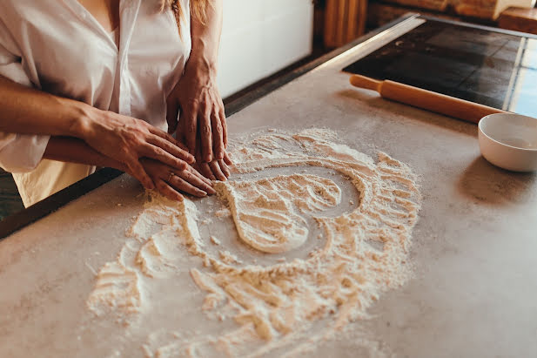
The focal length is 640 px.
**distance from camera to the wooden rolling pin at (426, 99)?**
1485 millimeters

